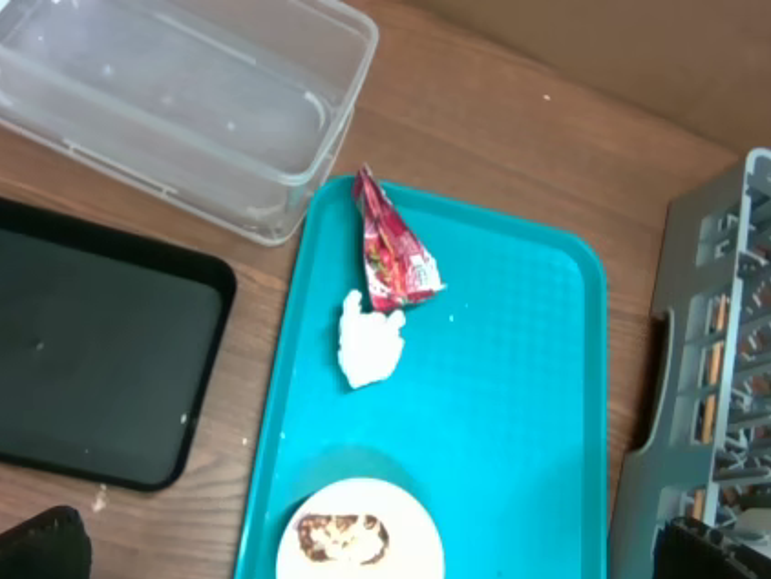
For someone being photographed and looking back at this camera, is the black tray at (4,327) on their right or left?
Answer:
Right
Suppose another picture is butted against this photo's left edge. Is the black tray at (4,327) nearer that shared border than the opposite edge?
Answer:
Yes
